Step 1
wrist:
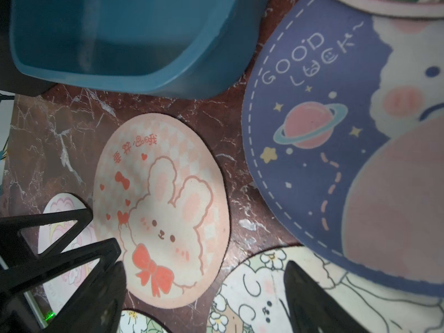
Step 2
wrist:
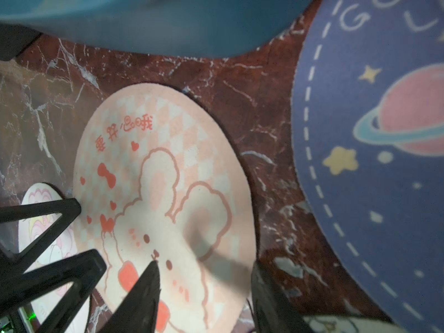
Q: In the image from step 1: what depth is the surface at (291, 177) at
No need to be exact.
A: ~13 centimeters
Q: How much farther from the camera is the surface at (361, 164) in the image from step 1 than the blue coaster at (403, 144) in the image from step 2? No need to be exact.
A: 4 centimeters
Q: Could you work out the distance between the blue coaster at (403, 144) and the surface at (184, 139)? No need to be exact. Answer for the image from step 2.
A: ~10 centimeters
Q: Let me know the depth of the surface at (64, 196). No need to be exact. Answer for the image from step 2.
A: ~18 centimeters
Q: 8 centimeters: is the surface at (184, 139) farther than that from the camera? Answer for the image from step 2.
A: yes
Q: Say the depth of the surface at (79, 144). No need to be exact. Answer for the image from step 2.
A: ~17 centimeters
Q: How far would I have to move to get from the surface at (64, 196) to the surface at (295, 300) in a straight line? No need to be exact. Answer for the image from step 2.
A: ~22 centimeters
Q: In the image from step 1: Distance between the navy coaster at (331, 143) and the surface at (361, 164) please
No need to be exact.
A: ~2 centimeters
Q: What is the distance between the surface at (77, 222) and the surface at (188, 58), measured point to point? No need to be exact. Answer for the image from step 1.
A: ~22 centimeters
